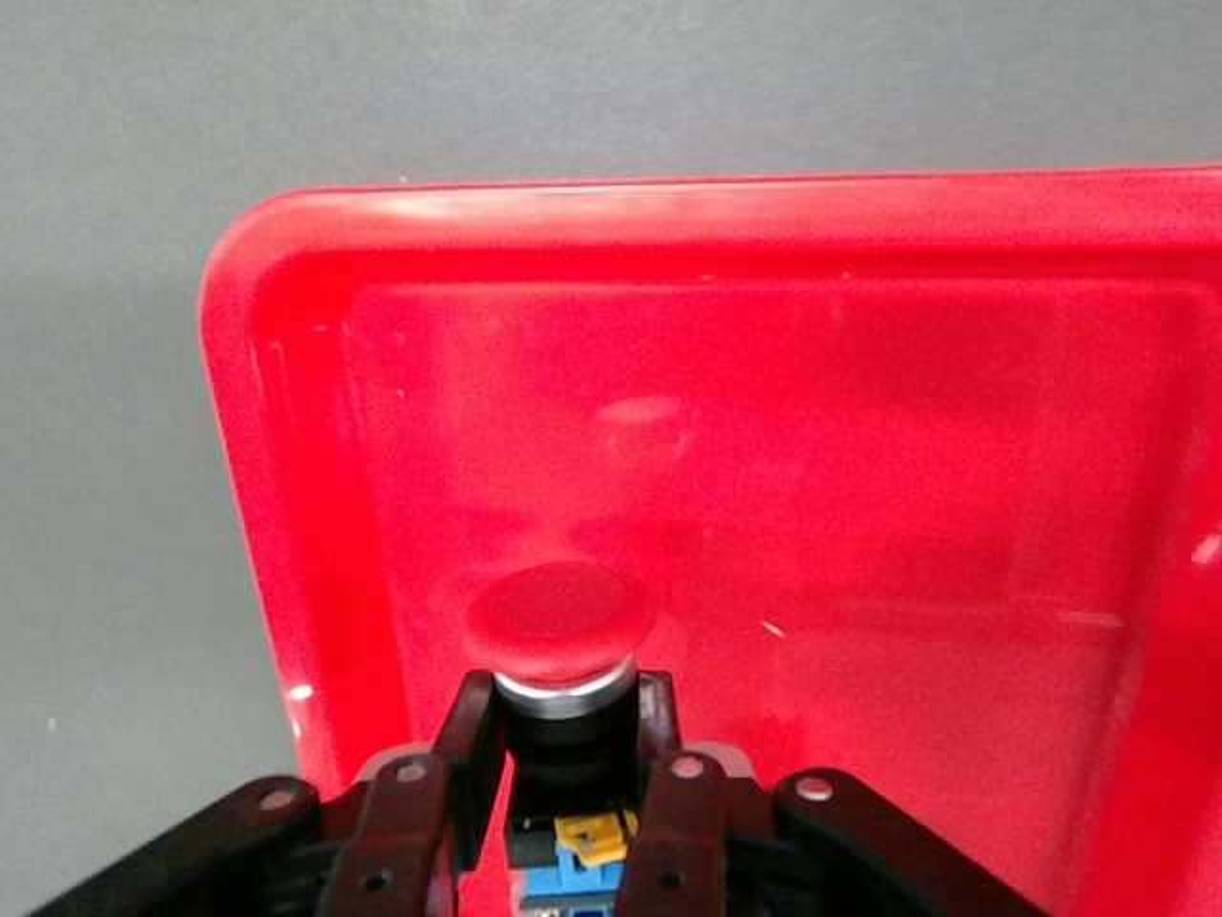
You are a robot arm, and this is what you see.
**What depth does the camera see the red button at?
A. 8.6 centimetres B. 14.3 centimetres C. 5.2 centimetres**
B. 14.3 centimetres

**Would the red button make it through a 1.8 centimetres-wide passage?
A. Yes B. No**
B. No

